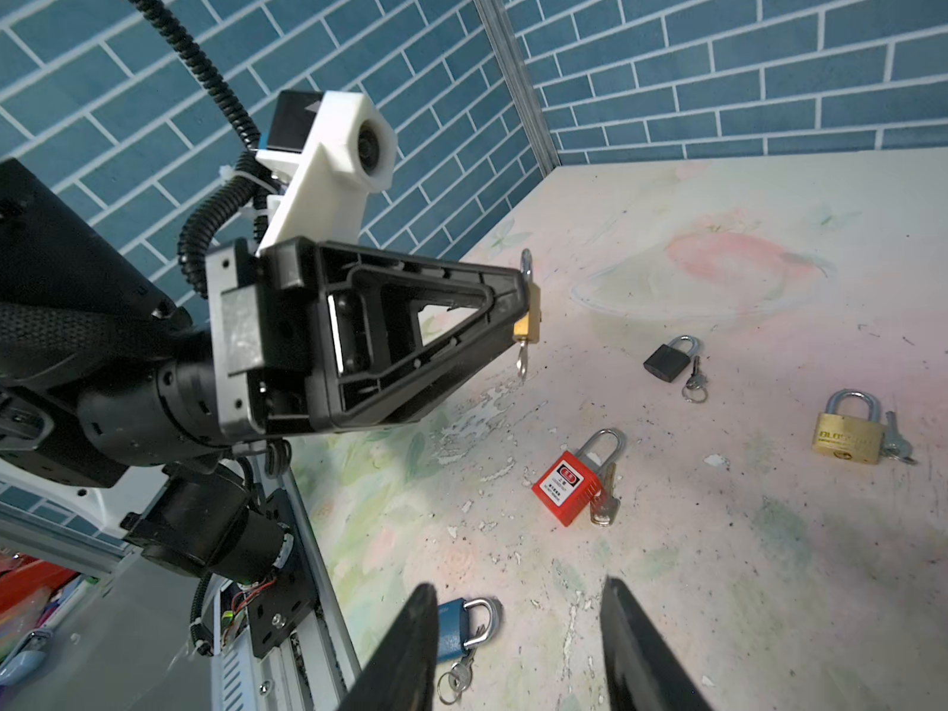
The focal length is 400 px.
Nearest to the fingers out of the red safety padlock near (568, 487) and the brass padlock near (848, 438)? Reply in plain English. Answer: Looking at the red safety padlock near (568, 487) and the brass padlock near (848, 438), the one closer to the robot's fingers is the red safety padlock.
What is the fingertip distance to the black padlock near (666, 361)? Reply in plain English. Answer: Measured from the fingertips, the black padlock near (666, 361) is 0.323 m away.
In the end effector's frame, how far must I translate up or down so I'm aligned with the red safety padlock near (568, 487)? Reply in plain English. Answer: The up/down move of the end effector in its own frame that lines it up with the red safety padlock near (568, 487) is 0.140 m down.
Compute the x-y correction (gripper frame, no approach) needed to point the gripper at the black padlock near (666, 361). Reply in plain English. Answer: The in-plane displacement from the gripper axis to the black padlock near (666, 361) amounts to 0.148 m right and 0.073 m down.
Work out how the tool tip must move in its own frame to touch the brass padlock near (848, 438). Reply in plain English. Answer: The hand-frame displacement from the fingertips to the brass padlock near (848, 438) is 0.230 m right, 0.071 m down and 0.159 m forward.
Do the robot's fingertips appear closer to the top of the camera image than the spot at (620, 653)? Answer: Yes.
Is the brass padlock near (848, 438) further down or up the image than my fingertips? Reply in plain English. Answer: The brass padlock near (848, 438) is further up in the image.
